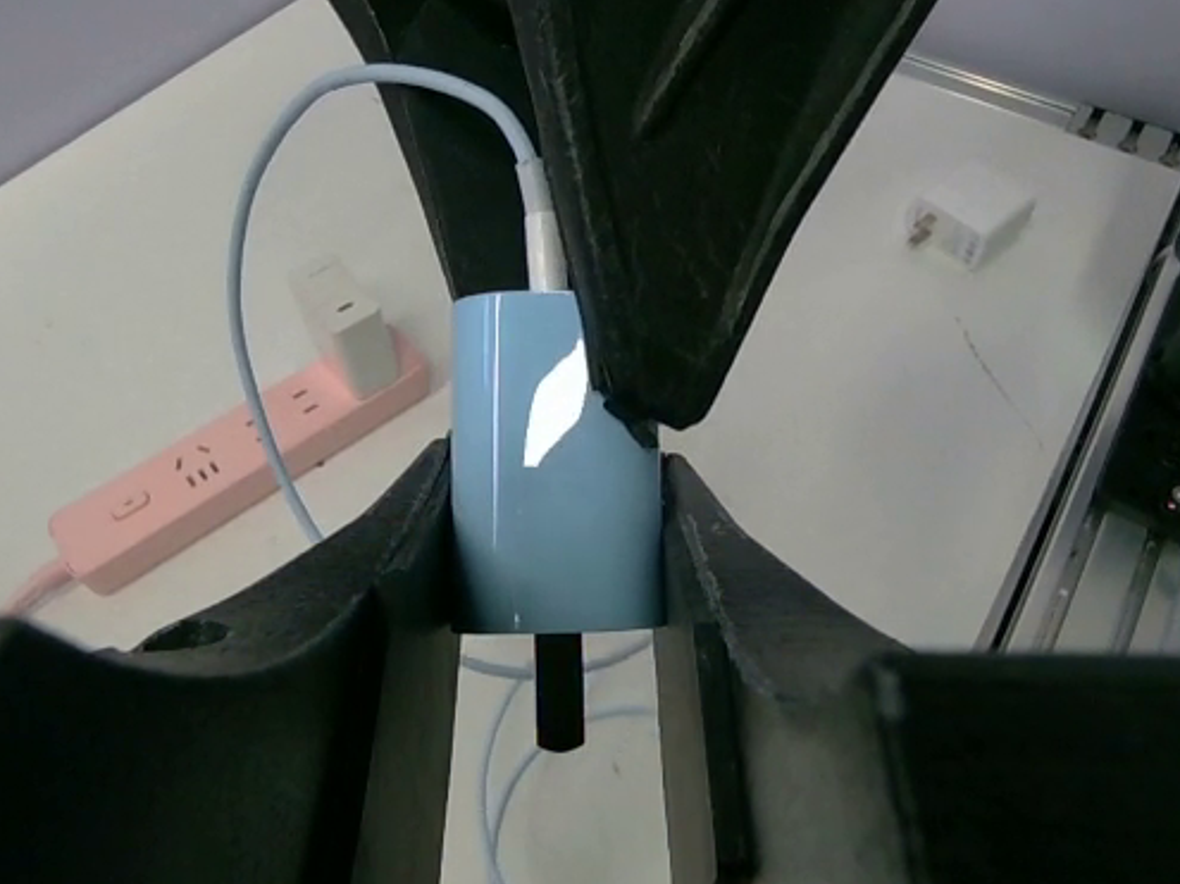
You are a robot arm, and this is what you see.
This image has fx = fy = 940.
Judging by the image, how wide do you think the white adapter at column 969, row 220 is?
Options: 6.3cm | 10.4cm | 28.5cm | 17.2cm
6.3cm

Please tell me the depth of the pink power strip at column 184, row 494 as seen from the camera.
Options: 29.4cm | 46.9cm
46.9cm

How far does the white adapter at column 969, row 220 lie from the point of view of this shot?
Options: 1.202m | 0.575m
0.575m

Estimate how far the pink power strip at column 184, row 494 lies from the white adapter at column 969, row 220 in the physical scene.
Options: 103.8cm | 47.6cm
47.6cm

